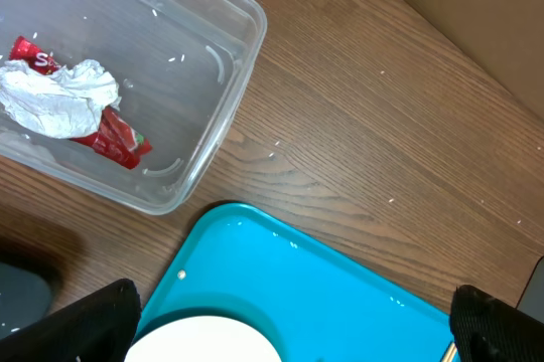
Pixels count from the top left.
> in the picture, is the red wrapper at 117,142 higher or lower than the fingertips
higher
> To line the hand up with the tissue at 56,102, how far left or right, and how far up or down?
left by 7.7 inches, then up by 0.6 inches
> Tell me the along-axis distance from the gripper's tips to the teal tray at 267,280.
8.4 inches
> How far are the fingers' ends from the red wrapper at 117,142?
10.6 inches
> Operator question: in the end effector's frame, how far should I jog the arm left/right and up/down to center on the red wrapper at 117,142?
left by 6.4 inches, then down by 1.0 inches
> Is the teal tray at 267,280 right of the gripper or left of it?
left
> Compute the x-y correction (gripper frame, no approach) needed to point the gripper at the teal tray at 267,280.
left by 1.3 inches, then down by 7.5 inches
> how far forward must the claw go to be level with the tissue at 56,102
7.6 inches
